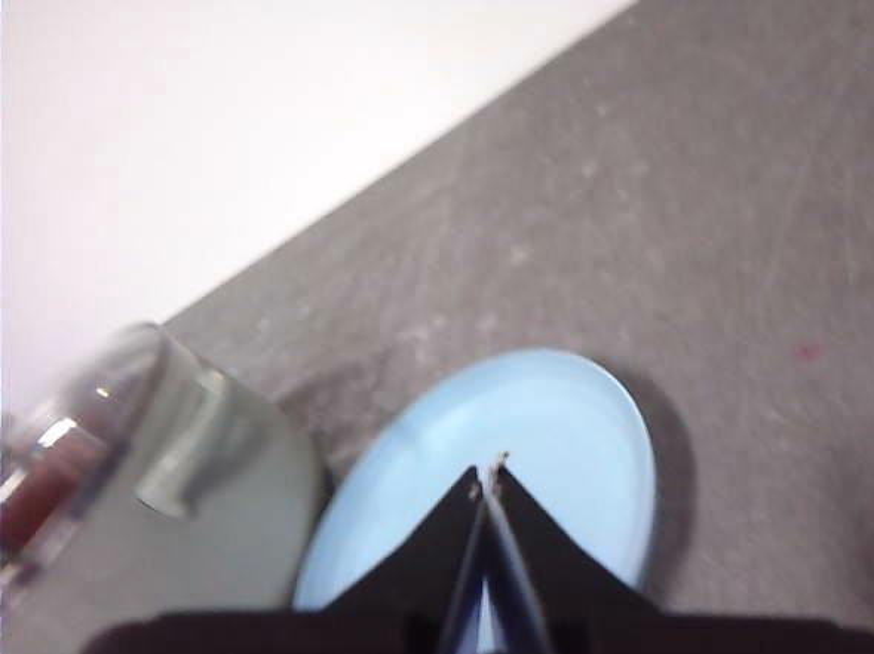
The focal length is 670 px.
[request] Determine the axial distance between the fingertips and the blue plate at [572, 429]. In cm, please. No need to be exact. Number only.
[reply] 18
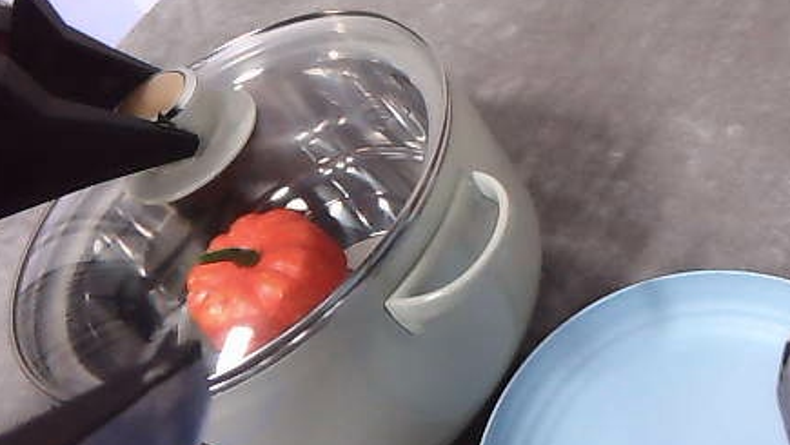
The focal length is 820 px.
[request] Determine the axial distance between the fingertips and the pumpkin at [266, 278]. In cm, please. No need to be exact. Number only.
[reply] 24
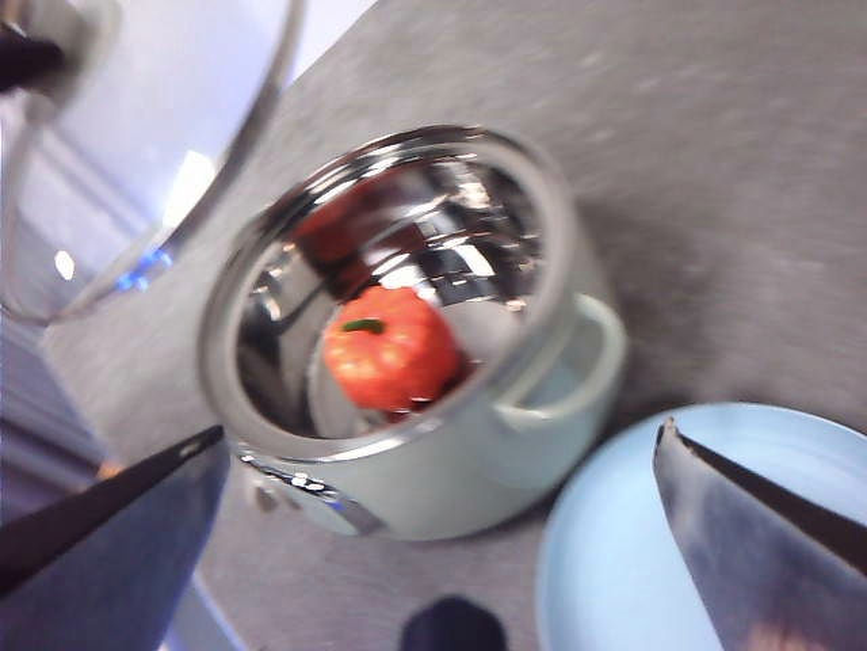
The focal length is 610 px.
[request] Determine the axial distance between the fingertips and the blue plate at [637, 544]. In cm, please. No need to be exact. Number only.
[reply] 15
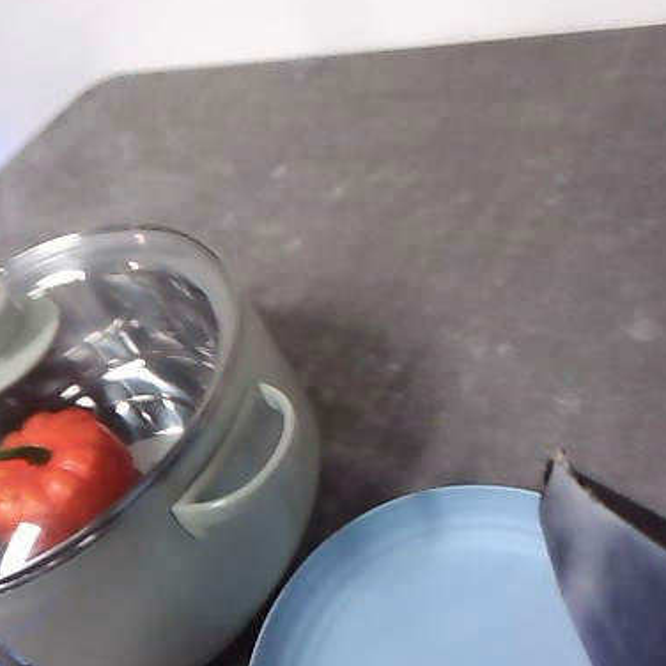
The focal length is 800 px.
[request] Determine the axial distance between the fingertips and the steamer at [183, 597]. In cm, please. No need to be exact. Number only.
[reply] 17
